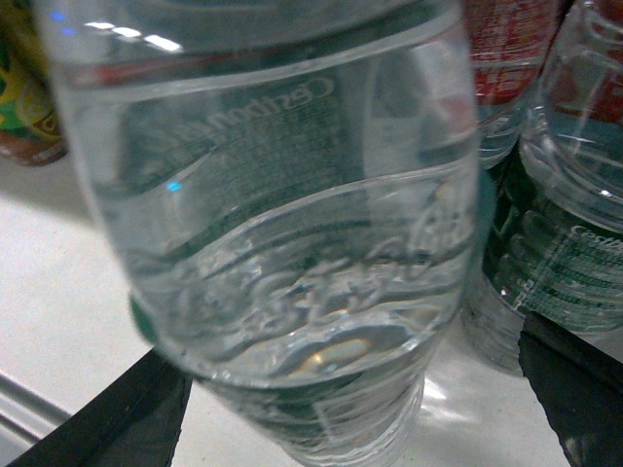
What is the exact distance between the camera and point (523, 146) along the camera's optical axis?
0.113 meters

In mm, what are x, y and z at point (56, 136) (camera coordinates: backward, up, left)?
(-342, 94, 231)

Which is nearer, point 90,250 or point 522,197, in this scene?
point 522,197

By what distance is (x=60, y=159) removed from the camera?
359mm

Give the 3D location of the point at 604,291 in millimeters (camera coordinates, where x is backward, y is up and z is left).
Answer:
(-124, -16, -92)

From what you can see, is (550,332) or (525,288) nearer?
(550,332)

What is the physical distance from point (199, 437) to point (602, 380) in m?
0.184

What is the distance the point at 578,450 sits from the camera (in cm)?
8.1

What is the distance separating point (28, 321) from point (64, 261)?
0.155 feet

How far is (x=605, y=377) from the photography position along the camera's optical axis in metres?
0.076

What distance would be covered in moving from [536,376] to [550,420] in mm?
10

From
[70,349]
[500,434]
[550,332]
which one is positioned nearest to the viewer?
[550,332]

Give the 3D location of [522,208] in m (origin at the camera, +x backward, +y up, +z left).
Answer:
(-0.122, 0.011, -0.064)

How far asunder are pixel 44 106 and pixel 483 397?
391 millimetres

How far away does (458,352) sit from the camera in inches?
8.01

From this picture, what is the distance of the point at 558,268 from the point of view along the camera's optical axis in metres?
0.123

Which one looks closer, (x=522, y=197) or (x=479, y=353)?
(x=522, y=197)

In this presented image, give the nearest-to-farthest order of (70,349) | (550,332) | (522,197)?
(550,332) < (522,197) < (70,349)

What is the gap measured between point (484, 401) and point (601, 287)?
93 mm

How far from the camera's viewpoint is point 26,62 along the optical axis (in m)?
0.310

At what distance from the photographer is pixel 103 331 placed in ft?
0.797

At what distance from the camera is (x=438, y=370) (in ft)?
0.658

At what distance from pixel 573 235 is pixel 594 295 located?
29 millimetres
